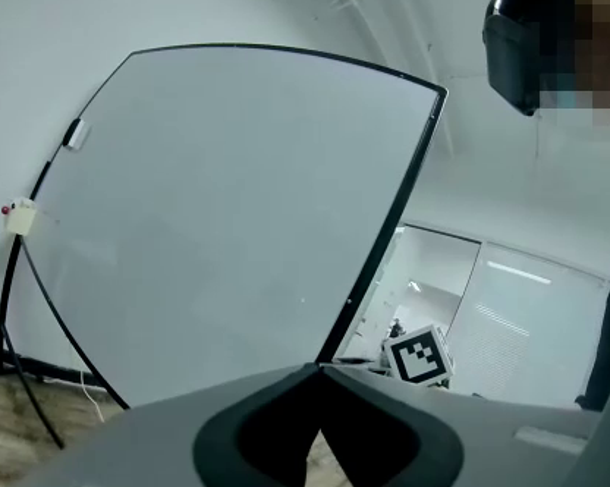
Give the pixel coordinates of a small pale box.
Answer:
(22, 217)

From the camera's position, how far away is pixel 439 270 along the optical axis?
83.94 inches

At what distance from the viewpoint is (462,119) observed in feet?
6.696

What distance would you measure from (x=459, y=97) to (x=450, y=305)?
2.246m

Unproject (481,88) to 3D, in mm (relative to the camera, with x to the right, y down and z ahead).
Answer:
(1755, -1634, 1633)

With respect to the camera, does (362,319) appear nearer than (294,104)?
No

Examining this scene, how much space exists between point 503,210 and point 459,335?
55.04 inches

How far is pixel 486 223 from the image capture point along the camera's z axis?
6.272 ft

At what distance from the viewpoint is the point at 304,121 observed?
380mm

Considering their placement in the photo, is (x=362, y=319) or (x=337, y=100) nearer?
(x=337, y=100)

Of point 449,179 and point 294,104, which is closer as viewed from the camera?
point 294,104

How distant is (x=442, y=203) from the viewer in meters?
2.283

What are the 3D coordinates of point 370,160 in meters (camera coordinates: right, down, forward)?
(0.108, -0.141, 0.354)

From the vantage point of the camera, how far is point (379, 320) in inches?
94.11

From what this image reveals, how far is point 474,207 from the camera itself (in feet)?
6.707

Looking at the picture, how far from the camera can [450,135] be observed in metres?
2.295

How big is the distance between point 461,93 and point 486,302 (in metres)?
2.186

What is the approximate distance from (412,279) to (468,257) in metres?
0.651
